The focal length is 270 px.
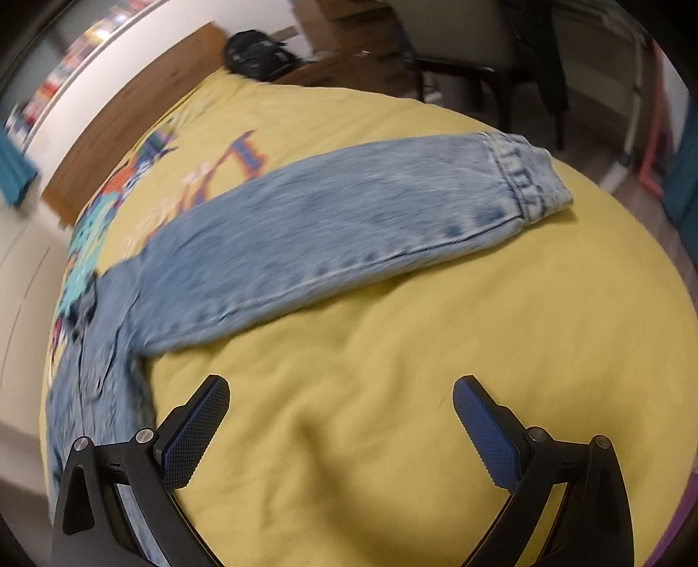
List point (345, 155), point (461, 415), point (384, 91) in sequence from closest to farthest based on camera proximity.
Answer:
point (461, 415)
point (345, 155)
point (384, 91)

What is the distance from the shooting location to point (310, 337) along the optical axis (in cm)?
16.0

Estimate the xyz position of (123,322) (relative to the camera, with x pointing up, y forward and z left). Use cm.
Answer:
(-2.9, 25.0, 27.1)

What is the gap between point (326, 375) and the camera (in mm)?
146

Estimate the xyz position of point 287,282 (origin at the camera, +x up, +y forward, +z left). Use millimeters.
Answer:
(11, 175, 37)

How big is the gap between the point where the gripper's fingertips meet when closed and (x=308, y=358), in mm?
34

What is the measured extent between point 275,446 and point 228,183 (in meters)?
0.315

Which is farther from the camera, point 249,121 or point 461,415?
point 249,121

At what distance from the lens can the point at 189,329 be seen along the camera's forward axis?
18.9cm

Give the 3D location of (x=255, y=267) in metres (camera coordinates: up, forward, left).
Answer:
(0.023, 0.193, 0.066)

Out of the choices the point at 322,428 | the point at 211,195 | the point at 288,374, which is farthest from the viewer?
the point at 211,195

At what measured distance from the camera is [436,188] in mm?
171

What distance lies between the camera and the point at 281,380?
15.4 cm

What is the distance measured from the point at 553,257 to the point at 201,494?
0.281 m

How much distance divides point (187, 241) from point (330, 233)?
0.600 feet

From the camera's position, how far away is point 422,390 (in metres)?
0.124

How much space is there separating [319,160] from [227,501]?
0.290 m

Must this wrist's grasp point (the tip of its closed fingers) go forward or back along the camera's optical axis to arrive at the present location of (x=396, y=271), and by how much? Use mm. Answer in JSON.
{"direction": "forward", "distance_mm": 26}

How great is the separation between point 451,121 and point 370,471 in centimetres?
31.4

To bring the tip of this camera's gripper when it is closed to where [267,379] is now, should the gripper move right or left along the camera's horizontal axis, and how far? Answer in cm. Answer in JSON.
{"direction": "left", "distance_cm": 4.9}

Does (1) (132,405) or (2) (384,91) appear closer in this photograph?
(1) (132,405)

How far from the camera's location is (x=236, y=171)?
32.1 cm

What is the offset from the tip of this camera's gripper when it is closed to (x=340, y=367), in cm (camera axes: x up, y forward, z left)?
(-0.1, 1.5, 0.3)

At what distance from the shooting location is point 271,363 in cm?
16.1

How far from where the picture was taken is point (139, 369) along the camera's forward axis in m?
0.202

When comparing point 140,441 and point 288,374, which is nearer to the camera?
point 140,441

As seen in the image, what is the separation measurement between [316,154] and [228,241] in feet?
0.434
